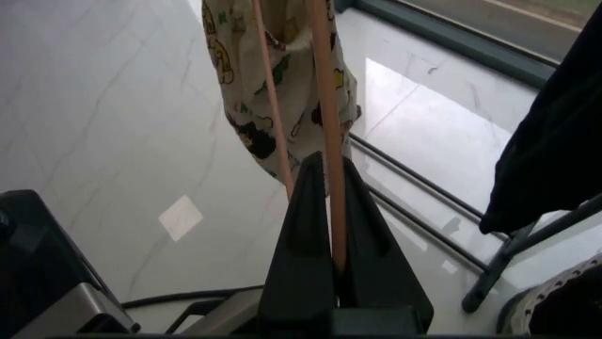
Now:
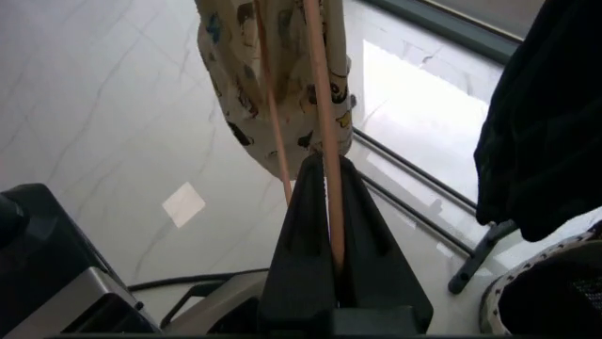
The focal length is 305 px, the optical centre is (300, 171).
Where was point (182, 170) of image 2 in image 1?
[182, 181]
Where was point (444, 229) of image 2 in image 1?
[455, 243]
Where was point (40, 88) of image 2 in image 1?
[39, 96]
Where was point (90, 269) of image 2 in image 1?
[81, 286]
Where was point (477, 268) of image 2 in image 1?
[492, 285]
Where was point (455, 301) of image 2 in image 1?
[470, 321]
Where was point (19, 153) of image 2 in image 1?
[13, 163]
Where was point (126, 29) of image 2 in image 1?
[128, 39]
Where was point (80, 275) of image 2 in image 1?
[69, 292]
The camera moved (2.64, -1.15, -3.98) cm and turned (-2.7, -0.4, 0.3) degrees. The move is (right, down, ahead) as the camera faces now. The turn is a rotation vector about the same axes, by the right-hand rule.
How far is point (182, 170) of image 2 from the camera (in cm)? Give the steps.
In image 1: (182, 181)
Lens distortion: small
Without the rotation = (182, 181) rotated by (2.7, 0.4, -0.3) degrees = (185, 167)
Disparity in x = 185 - 182 = 3 px, too small to triangulate
Depth ≈ 126.4 cm
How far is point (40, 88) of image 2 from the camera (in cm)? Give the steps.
In image 1: (39, 96)
Lens distortion: too large to triangulate
Depth ≈ 159.8 cm
